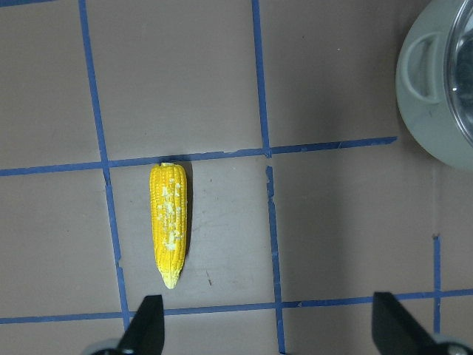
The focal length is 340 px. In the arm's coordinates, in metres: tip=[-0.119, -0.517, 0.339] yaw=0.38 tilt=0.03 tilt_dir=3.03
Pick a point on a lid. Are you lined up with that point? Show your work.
Lid: pixel (459, 38)
Going straight down, the gripper lands at: (255, 194)
Gap right in the image ≈ 0.204 m
Gap up in the image ≈ 0.175 m
Image right, in the arm's axes = (cos(yaw), sin(yaw)) = (cos(0.38), sin(0.38)) = (0.929, 0.371)
Image up, in the arm's axes = (-sin(yaw), cos(yaw)) = (-0.371, 0.929)
Move = gap right · image right + gap up · image up = 0.204 · (0.929, 0.371) + 0.175 · (-0.371, 0.929) = (0.125, 0.238) m
Target = tip + move = (-0.119, -0.517) + (0.125, 0.238) = (0.006, -0.279) m
Distance to move = √(0.125² + 0.238²) = 0.269 m
Lined up (within 0.02 m)? 0.269 ≥ 0.02, so no
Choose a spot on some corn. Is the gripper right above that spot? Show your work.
Corn: pixel (168, 183)
Going straight down, the gripper lands at: (255, 194)
Gap right in the image ≈ -0.116 m
Gap up in the image ≈ 0.025 m
Image right, in the arm's axes = (cos(yaw), sin(yaw)) = (cos(0.38), sin(0.38)) = (0.929, 0.371)
Image up, in the arm's axes = (-sin(yaw), cos(yaw)) = (-0.371, 0.929)
Move = gap right · image right + gap up · image up = -0.116 · (0.929, 0.371) + 0.025 · (-0.371, 0.929) = (-0.117, -0.020) m
Target = tip + move = (-0.119, -0.517) + (-0.117, -0.020) = (-0.236, -0.537) m
Distance to move = √((-0.117)² + (-0.020)²) = 0.119 m
Lined up (within 0.02 m)? 0.119 ≥ 0.02, so no
